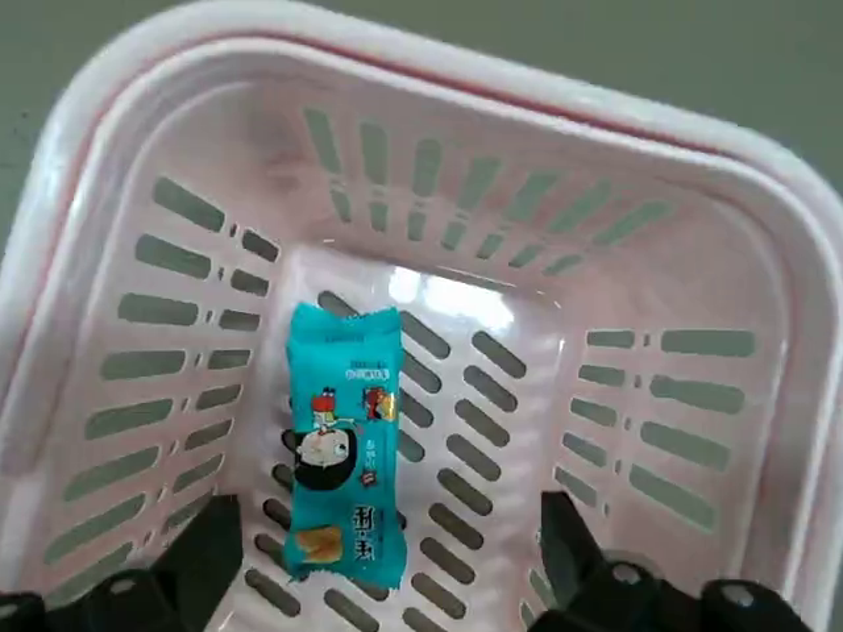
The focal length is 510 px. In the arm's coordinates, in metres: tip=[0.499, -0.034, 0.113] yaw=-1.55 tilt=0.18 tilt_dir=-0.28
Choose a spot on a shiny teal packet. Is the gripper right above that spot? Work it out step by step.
Shiny teal packet: pixel (347, 435)
Going straight down, the gripper lands at: (396, 448)
Offset right in the picture ≈ -0.022 m
Offset up in the picture ≈ 0.007 m
Picture right, in the arm's axes = (cos(yaw), sin(yaw)) = (cos(-1.55), sin(-1.55)) = (0.021, -1.000)
Picture up, in the arm's axes = (-sin(yaw), cos(yaw)) = (1.000, 0.021)
Move = offset right * picture right + offset up * picture up = -0.022 * (0.021, -1.000) + 0.007 * (1.000, 0.021) = (0.007, 0.022) m
Target = tip + move = (0.499, -0.034) + (0.007, 0.022) = (0.506, -0.012) m
Distance to move = sqrt(0.007^2 + 0.022^2) = 0.023 m
Lined up (within 0.02 m)? 0.023 >= 0.02, so no
